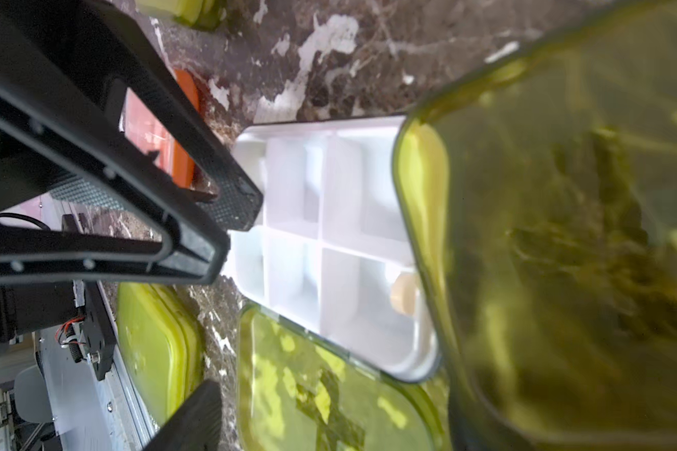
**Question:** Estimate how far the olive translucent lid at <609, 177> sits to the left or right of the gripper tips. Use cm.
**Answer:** 5.7 right

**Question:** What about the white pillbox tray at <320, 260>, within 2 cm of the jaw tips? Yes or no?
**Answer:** no

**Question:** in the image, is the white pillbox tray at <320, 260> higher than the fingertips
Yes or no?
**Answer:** yes

